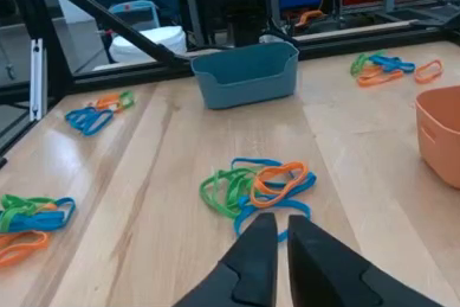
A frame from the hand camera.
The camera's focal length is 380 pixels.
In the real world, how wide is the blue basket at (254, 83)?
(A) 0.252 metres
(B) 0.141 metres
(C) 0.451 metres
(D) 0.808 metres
B
